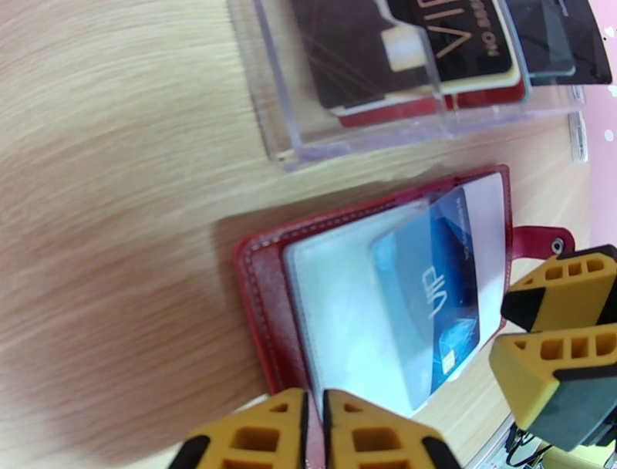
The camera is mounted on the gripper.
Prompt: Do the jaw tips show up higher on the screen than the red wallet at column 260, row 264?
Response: no

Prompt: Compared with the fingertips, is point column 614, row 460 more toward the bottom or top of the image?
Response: bottom

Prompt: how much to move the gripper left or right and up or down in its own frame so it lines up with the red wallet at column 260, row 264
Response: left 1.7 cm, then up 3.8 cm

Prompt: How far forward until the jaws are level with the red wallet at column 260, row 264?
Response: approx. 1.8 cm

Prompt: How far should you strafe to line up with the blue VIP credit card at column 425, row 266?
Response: right 4.0 cm

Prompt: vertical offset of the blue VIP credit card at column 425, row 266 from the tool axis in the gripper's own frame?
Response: up 2.3 cm

